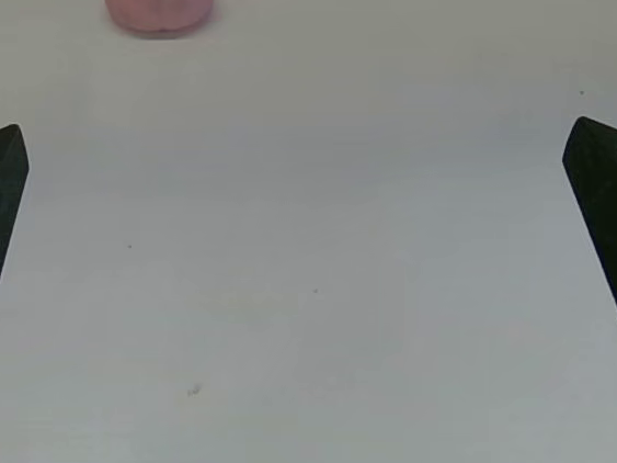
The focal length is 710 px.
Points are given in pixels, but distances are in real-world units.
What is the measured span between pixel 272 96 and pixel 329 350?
151 mm

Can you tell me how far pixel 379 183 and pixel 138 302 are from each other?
0.12 metres

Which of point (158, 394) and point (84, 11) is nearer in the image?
point (158, 394)

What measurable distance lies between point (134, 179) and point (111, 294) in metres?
0.07

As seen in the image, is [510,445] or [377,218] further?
[377,218]

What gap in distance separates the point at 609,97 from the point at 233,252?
0.22m

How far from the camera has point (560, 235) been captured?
0.32 meters

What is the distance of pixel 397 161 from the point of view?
34.2cm

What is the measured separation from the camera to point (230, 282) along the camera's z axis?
29.2 centimetres

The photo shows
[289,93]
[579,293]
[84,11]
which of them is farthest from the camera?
[84,11]

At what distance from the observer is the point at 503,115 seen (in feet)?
1.21

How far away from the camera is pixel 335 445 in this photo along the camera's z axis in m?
0.25

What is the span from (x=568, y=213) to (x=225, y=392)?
0.567ft

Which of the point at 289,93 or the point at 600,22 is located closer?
the point at 289,93

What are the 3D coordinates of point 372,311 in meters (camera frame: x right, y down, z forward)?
(0.024, 0.031, 0.288)

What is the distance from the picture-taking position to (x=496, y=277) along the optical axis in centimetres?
30.3

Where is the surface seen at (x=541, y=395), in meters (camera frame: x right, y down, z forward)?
(0.083, 0.058, 0.270)

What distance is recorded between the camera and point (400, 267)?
303mm

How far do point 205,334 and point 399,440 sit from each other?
0.08 m

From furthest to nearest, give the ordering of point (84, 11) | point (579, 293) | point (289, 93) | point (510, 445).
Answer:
1. point (84, 11)
2. point (289, 93)
3. point (579, 293)
4. point (510, 445)

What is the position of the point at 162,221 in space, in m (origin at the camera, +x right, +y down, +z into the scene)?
(-0.065, -0.005, 0.309)

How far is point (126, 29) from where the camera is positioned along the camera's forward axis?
1.307 ft

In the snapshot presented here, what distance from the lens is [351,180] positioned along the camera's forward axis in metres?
0.33
